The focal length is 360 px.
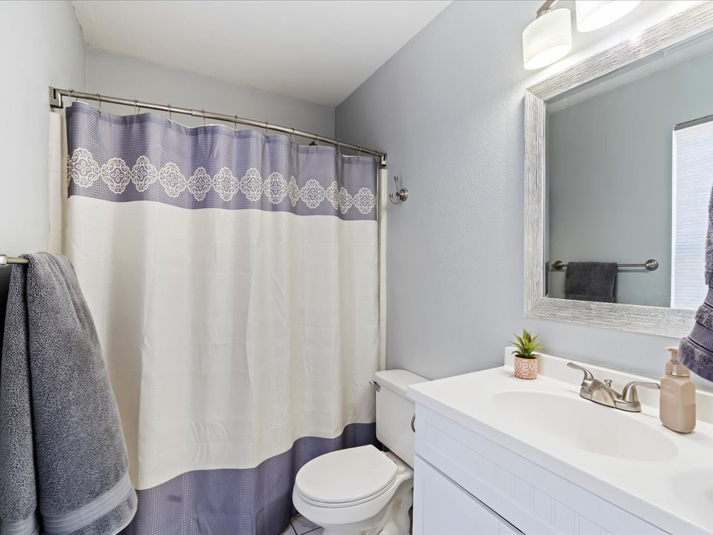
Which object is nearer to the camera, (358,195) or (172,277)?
(172,277)

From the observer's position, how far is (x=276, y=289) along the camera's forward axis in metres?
1.70

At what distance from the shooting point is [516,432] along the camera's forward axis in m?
0.75

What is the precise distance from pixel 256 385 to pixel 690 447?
58.0 inches

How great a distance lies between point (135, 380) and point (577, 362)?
1.61 meters

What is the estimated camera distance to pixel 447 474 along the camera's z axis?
93 centimetres

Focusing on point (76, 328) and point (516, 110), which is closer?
point (76, 328)

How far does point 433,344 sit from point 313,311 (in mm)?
613

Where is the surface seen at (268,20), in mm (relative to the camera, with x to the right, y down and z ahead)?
(-401, -1131, 1670)

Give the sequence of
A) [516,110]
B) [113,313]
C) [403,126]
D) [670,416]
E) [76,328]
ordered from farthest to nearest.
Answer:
[403,126] > [113,313] > [516,110] > [76,328] > [670,416]

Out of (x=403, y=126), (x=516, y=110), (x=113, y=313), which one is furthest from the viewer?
(x=403, y=126)

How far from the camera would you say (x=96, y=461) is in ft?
3.13

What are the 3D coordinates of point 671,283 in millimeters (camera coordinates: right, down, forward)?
(787, 41, 865)

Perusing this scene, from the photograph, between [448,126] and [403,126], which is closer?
[448,126]

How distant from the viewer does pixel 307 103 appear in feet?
8.23

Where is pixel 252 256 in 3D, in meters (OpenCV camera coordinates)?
(-0.46, -0.05, 1.63)

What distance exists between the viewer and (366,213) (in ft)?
6.49

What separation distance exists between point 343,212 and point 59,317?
1.29 meters

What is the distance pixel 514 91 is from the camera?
4.16ft

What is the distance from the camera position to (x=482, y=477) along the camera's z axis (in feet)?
2.68

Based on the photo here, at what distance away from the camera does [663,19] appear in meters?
0.88

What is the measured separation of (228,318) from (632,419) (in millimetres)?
1456

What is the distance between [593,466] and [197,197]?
163 cm
